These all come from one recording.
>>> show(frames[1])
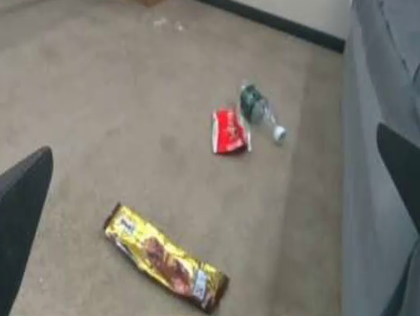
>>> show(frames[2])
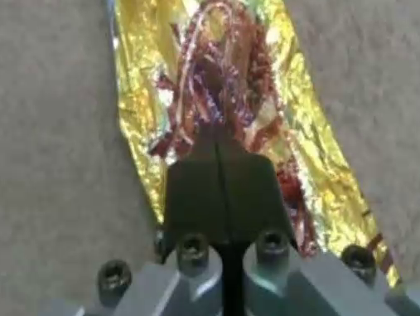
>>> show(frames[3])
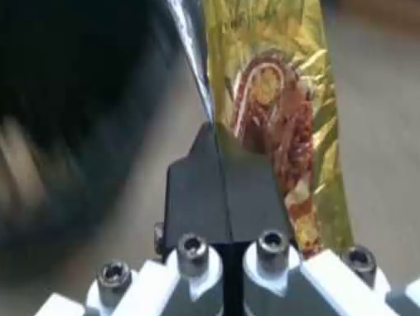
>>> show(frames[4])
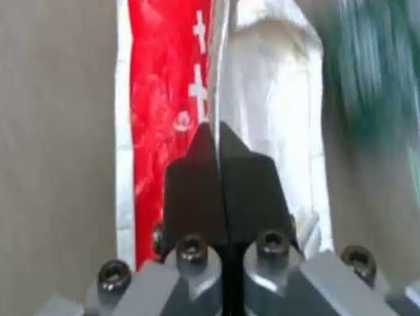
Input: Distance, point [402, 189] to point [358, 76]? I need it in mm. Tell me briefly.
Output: The distance from point [402, 189] to point [358, 76] is 52mm.
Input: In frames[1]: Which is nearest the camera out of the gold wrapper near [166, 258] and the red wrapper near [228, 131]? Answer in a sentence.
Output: The nearer to the camera, of the gold wrapper near [166, 258] and the red wrapper near [228, 131], is the gold wrapper.
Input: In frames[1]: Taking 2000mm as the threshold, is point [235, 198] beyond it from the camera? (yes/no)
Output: No.
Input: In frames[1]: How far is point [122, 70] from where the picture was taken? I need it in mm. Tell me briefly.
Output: Measured from the camera, point [122, 70] is 1158mm away.
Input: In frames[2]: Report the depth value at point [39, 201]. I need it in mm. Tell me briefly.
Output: Point [39, 201] sits 125mm from the camera.
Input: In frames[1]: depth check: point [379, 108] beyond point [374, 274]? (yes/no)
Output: Yes.
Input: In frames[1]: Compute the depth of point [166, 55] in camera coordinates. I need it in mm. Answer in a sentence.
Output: Relative to the camera, point [166, 55] sits at a depth of 1328mm.
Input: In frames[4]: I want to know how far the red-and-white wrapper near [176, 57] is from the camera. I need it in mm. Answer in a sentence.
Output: Measured from the camera, the red-and-white wrapper near [176, 57] is 166mm away.
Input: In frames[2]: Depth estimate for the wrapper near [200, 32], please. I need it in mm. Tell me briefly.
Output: The camera depth at the wrapper near [200, 32] is 150mm.
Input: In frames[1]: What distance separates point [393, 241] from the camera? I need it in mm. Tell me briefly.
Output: The estimated depth of point [393, 241] from the camera is 431mm.
